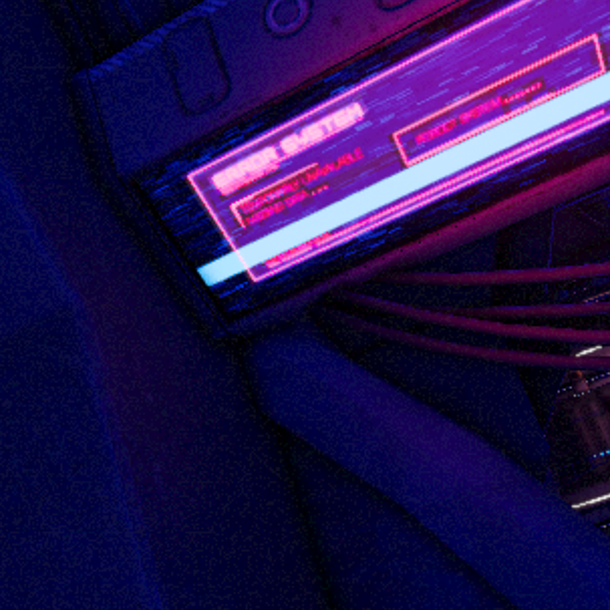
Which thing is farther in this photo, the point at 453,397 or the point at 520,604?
the point at 453,397

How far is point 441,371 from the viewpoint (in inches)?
281

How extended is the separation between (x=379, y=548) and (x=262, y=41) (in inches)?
162

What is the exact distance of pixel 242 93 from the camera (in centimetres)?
458

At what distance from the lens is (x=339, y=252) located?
16.9 ft

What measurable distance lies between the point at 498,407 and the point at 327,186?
341 cm

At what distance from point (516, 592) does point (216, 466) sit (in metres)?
2.48

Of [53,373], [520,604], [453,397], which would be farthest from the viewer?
[453,397]

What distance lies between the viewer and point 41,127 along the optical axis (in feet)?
14.6

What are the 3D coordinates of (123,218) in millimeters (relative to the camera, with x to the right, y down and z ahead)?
(-1343, -625, 4959)

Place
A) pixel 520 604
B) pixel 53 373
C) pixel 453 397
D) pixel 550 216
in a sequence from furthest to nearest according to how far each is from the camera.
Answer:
1. pixel 550 216
2. pixel 453 397
3. pixel 520 604
4. pixel 53 373

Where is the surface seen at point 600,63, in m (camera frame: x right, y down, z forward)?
(2.00, -1.61, 4.38)

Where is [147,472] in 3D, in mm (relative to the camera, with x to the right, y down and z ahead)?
(-938, 1019, 3858)

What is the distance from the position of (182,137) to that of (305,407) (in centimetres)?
242

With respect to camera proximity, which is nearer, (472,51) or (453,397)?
(472,51)

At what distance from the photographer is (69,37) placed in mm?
5363

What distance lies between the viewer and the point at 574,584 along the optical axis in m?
4.57

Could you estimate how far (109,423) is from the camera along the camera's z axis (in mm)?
3759

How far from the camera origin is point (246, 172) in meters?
4.85

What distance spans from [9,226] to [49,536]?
1.84 meters

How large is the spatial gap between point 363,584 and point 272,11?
4.59 m

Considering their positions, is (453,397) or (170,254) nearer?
(170,254)

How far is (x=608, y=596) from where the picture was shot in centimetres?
451
